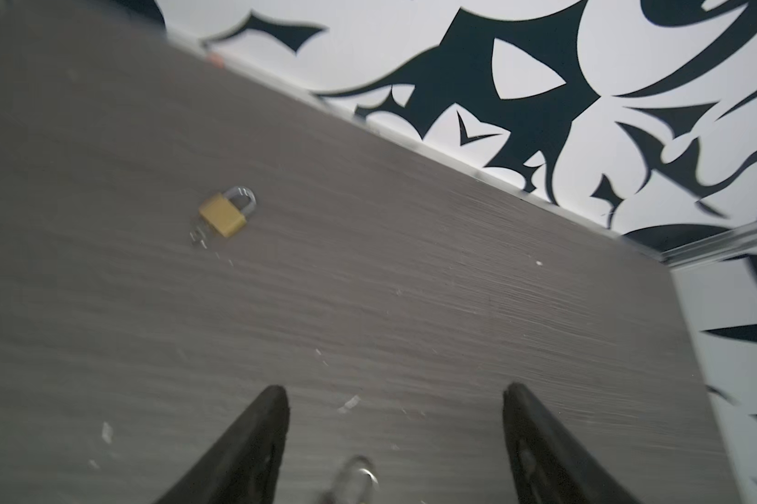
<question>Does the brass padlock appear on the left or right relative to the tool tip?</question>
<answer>left</answer>
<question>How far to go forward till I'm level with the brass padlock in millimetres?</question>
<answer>233 mm</answer>
